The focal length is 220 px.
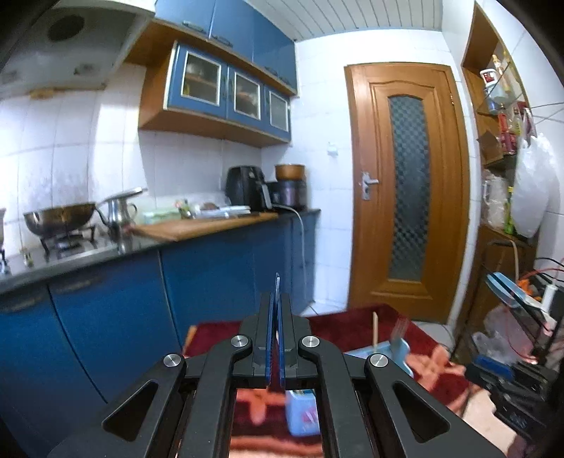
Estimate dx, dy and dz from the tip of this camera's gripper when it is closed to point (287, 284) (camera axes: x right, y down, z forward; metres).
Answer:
(0.063, 0.239, 1.217)

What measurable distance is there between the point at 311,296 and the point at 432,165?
1.37 meters

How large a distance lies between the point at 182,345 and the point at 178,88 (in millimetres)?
1080

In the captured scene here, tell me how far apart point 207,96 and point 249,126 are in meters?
0.35

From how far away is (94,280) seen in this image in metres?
0.42

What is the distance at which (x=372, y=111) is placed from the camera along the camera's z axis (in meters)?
1.18

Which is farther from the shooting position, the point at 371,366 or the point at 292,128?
the point at 292,128

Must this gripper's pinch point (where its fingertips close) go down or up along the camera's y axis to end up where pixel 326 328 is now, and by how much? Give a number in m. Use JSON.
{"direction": "down", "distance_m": 0.180}

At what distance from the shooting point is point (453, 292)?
1.16m

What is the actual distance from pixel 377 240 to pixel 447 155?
78.9 cm

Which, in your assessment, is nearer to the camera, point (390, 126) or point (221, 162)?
point (390, 126)

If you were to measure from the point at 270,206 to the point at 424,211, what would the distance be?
1011 mm

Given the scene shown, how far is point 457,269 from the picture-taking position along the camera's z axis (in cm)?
112.5

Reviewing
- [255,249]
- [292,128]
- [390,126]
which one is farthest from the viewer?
[292,128]

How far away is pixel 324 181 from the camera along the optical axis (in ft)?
5.11

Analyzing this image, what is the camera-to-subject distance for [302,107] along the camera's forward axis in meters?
1.50

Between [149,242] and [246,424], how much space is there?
56.7 centimetres

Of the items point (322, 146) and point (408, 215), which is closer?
point (408, 215)

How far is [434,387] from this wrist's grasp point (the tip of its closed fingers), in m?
0.38

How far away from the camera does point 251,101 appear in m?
1.16

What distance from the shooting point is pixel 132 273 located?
52.8 centimetres

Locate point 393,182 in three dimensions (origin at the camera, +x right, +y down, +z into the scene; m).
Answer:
(0.756, -0.382, 1.235)

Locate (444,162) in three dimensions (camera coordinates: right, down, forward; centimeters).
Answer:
(109.3, -51.2, 104.8)

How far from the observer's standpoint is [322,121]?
57.16 inches

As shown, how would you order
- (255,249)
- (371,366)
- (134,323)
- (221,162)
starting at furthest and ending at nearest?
1. (221,162)
2. (255,249)
3. (134,323)
4. (371,366)

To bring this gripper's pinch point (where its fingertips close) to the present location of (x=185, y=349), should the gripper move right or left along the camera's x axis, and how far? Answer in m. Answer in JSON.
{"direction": "left", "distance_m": 0.202}

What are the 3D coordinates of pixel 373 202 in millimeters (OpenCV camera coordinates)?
(631, -257, 1320)
